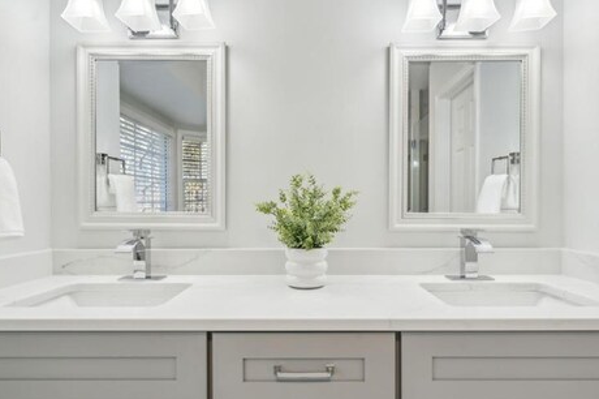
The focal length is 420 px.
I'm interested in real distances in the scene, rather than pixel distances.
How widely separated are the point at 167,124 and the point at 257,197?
1.42 ft

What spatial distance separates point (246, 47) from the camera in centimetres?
162

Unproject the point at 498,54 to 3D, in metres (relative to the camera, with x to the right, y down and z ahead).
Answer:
(0.75, -0.54, 1.59)

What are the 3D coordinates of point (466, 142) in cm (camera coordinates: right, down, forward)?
(62, -21, 156)

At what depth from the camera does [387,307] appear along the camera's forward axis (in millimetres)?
1099

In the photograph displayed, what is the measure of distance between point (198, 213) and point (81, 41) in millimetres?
785

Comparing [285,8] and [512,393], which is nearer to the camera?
[512,393]

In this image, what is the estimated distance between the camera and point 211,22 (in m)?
1.53

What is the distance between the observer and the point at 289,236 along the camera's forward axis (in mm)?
1369

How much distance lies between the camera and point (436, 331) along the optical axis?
990 millimetres

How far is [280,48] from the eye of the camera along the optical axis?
63.6 inches

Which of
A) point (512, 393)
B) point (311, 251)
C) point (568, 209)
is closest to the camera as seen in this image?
point (512, 393)

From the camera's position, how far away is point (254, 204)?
1.60 m

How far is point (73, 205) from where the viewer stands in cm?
163

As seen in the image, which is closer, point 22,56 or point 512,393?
point 512,393

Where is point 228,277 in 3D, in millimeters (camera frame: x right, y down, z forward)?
(-262, 288, 1559)

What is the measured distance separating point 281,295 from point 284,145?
1.99 ft

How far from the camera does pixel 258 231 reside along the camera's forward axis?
161 cm

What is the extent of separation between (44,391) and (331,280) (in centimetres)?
88

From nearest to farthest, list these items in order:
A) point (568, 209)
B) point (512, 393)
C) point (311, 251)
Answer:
point (512, 393) → point (311, 251) → point (568, 209)

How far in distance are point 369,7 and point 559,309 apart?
1215 mm

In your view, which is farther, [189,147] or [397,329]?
[189,147]

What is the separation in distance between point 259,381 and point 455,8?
57.2 inches
